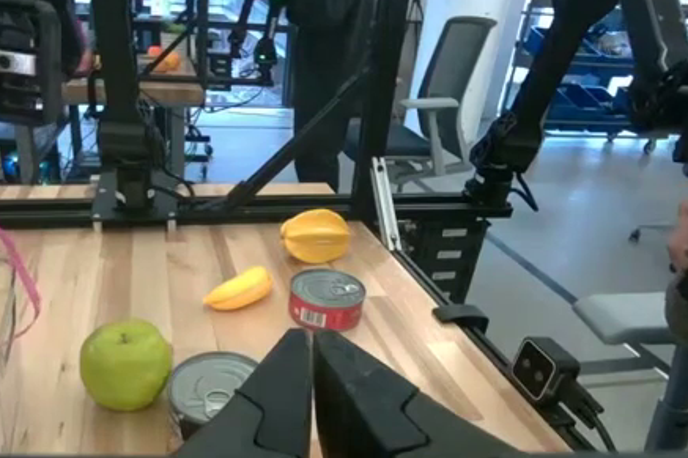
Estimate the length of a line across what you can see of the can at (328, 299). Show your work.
Physical size ≈ 7.8 cm
Opposite edges: (290, 297), (363, 301)
Size in the image = √((363 - 290)² + (301 - 297)²) = 73 px
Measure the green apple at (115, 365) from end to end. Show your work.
Physical size ≈ 7.2 cm
Opposite edges: (81, 365), (172, 365)
Size in the image = 172 - 81 = 91 px
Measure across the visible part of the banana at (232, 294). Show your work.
Physical size ≈ 7.8 cm
Opposite edges: (210, 306), (269, 276)
Size in the image = √((269 - 210)² + (306 - 276)²) = 66 px
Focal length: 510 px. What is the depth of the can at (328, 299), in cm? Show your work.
Depth = focal length × physical size / size in the image = 510 × 7.8 / 73 = 54.5 cm
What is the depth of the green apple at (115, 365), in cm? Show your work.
Depth = focal length × physical size / size in the image = 510 × 7.2 / 91 = 40.4 cm
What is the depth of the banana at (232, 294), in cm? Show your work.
Depth = focal length × physical size / size in the image = 510 × 7.8 / 66 = 60.3 cm
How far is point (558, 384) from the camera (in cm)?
44.5
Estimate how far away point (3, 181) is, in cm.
241.7
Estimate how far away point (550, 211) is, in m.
3.257
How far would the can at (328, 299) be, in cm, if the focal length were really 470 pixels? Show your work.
Depth = focal length × physical size / size in the image = 470 × 7.8 / 73 = 50.2 cm
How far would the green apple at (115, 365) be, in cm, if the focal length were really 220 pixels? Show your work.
Depth = focal length × physical size / size in the image = 220 × 7.2 / 91 = 17.4 cm
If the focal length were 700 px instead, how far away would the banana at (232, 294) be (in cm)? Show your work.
Depth = focal length × physical size / size in the image = 700 × 7.8 / 66 = 82.7 cm
